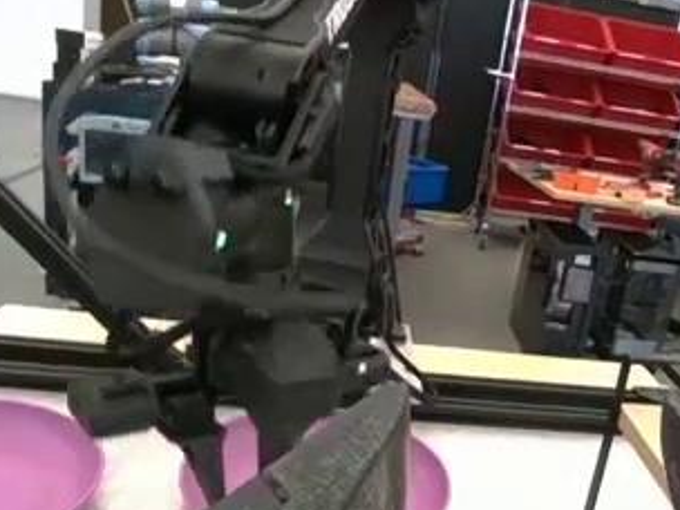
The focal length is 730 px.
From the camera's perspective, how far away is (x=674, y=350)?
303.4 cm

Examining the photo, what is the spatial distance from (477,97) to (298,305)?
157.89 inches

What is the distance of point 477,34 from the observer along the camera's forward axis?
4127mm

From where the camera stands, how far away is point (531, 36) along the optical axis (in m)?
3.828

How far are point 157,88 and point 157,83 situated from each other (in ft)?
0.073

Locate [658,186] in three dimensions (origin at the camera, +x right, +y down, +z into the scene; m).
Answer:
(1.419, -0.307, 3.062)

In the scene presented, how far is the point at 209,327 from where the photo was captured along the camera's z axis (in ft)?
1.275

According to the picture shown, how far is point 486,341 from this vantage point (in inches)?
116.72

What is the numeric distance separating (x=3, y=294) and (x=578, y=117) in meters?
2.857

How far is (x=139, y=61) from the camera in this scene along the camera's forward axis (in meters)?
2.658

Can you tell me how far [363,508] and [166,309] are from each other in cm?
27.7

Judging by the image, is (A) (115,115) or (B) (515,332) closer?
(A) (115,115)

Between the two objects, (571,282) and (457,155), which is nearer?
(571,282)

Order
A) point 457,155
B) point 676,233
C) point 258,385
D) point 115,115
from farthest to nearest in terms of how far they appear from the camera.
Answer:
point 457,155 → point 676,233 → point 115,115 → point 258,385

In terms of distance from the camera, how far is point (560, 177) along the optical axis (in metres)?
3.032

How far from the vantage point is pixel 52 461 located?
1.739 feet

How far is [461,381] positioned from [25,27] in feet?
16.518

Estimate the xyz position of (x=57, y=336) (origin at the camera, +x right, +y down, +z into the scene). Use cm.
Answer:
(-26.6, 7.9, 73.8)

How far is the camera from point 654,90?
390.6cm

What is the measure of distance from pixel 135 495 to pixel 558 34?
3.826 metres

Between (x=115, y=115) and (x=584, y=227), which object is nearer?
(x=115, y=115)

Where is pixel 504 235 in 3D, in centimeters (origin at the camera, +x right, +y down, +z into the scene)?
(104.6, -12.0, 449.4)

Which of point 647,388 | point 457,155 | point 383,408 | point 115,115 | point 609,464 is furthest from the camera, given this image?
point 457,155
